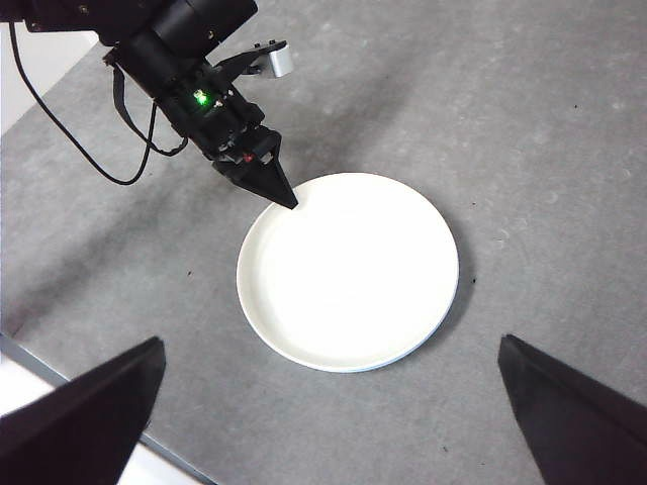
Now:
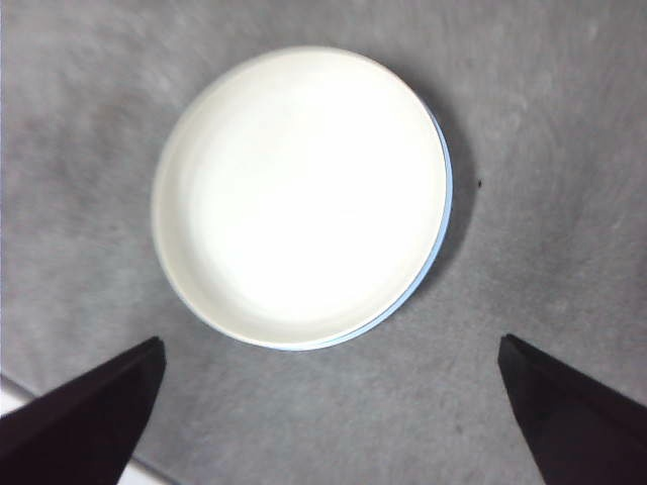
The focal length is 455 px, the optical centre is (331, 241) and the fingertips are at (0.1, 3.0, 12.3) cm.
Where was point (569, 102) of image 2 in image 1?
[537, 238]
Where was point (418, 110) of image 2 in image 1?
[439, 223]
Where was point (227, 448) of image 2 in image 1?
[258, 450]
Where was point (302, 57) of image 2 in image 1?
[356, 178]
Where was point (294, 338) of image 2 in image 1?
[327, 365]
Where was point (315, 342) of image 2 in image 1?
[344, 368]
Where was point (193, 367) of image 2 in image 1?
[239, 384]
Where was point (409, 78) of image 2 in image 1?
[434, 203]
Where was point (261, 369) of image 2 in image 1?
[296, 391]
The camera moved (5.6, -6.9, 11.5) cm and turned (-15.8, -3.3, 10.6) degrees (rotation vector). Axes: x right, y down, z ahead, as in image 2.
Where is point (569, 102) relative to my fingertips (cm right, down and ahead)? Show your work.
Match in image 1: (537, 238)
Lens distortion: small
With the camera's turn undone = (537, 238) rotated by (15.8, 3.3, -10.6) degrees = (565, 63)
Parallax in y = 63 - 102 = -39 px
Pixels from centre = 63 - 241 = -178 px
Depth = (focal length * move down - pixels from centre * move ahead) / parallax = (455 * (-6.9) - (-178) * 11.5) / (-39) = (-3139.5 - (-2047)) / (-39) = -1092.5 / (-39) = 28.0 cm
Right of the camera ≈ 14.6 cm
Down from the camera ≈ -8.4 cm
From the fingertips = (right, down, depth) - fingertips = (14.6, -8.4, 28.0) - (0.1, 3.0, 12.3) = (14.5, -11.4, 15.7) cm
Would the fingertips close on that exact spot? no
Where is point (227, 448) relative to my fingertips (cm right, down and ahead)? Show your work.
Match in image 1: (258, 450)
Lens distortion: small
With the camera's turn undone = (258, 450) rotated by (15.8, 3.3, -10.6) degrees = (315, 318)
Parallax in y = 318 - 448 = -130 px
Pixels from centre = 318 - 241 = 77 px
Depth = (focal length * move down - pixels from centre * move ahead) / parallax = (455 * (-6.9) - 77 * 11.5) / (-130) = (-3139.5 - 885.5) / (-130) = -4025 / (-130) = 31.0 cm
Right of the camera = (x - centre x) * depth / focal length = (227 - 331) * 31.0 / 455 = -7.1 cm
Down from the camera = (y - centre y) * depth / focal length = (448 - 241) * 31.0 / 455 = 14.1 cm
From the fingertips = (right, down, depth) - fingertips = (-7.1, 14.1, 31.0) - (0.1, 3.0, 12.3) = (-7.2, 11.1, 18.7) cm
Would the fingertips close on that exact spot? no
